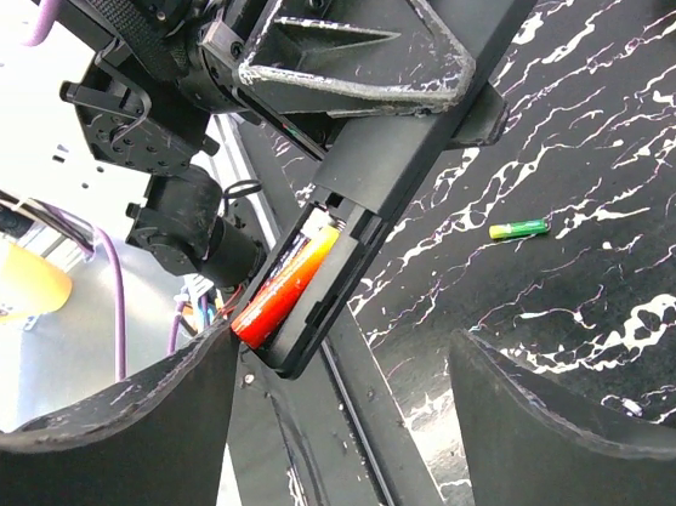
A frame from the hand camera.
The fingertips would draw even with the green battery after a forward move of 0.188 metres.
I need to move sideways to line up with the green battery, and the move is 0.143 metres to the right.
